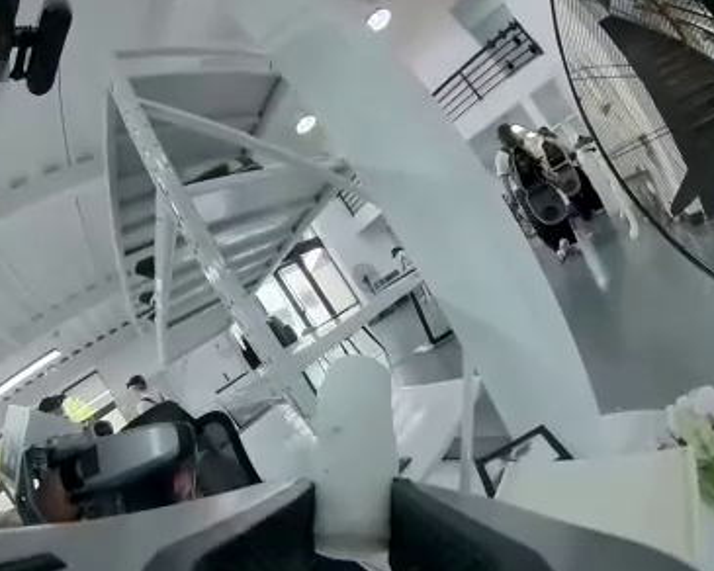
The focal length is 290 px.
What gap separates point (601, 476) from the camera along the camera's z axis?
0.241 m

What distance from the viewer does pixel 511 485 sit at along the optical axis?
312 mm

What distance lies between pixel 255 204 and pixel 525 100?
5.508 meters

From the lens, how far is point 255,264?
1313 mm

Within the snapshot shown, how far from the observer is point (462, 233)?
66.0cm

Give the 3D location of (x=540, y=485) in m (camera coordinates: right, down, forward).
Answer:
(0.238, 0.248, 0.285)

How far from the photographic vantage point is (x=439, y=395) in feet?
3.155

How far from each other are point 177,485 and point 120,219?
1218mm

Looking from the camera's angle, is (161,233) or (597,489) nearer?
(597,489)

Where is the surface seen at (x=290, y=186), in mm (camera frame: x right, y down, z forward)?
(-194, -293, 857)

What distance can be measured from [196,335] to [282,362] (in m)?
1.469

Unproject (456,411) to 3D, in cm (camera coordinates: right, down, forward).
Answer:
(30.5, 37.5, 80.9)

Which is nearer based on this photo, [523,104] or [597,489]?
[597,489]

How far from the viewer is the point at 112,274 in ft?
9.345

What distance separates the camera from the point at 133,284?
4.776ft

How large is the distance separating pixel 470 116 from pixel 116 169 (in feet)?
18.965

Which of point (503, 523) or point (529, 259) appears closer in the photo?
point (503, 523)

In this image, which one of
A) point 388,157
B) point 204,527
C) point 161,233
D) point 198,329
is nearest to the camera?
point 204,527

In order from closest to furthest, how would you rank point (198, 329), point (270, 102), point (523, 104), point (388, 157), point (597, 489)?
point (597, 489) → point (388, 157) → point (270, 102) → point (198, 329) → point (523, 104)

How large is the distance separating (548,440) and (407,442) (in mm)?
464

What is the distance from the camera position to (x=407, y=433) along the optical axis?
84.9cm

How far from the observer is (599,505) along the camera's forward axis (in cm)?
21.1

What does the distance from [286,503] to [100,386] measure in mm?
5749
